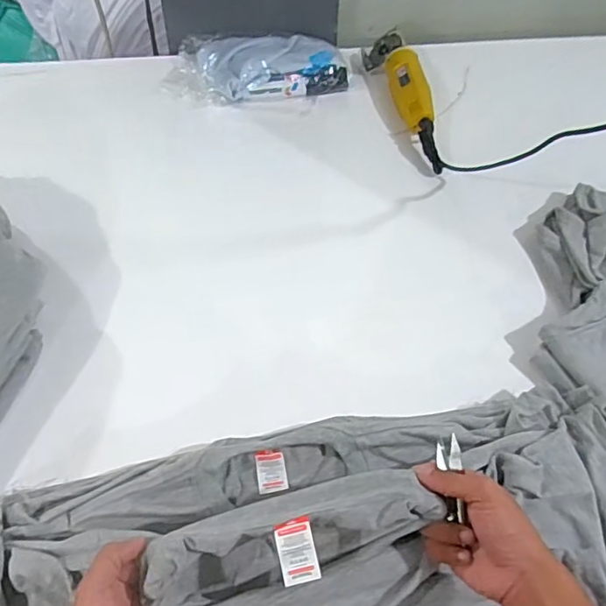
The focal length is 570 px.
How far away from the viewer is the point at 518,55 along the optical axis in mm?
1097

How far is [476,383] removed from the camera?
2.338ft

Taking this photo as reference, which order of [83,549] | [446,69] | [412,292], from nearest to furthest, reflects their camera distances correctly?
[83,549]
[412,292]
[446,69]

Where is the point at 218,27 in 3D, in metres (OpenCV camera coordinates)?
(-0.155, -0.506, 1.049)

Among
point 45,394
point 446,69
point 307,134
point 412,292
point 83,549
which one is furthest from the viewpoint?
point 446,69

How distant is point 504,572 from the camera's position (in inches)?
18.24

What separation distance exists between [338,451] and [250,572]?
5.78 inches

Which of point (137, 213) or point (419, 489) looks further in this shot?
point (137, 213)

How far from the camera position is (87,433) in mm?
649

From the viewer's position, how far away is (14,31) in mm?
1979

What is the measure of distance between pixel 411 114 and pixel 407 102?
0.99 inches

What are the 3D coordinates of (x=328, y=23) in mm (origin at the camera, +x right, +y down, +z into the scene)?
(49, -530, 1081)

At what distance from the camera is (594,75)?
106.9cm

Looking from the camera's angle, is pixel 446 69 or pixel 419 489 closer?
pixel 419 489

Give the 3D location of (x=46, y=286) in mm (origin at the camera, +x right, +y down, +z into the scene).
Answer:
(-337, -21, 751)

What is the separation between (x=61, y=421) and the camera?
65.4 cm

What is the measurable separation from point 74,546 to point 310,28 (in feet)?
3.123

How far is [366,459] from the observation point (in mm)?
615

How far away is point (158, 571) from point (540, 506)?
371 mm

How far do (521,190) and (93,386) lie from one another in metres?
0.705

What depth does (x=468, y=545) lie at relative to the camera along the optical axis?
493 mm

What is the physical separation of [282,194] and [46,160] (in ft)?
1.243

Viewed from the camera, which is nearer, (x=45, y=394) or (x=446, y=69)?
(x=45, y=394)
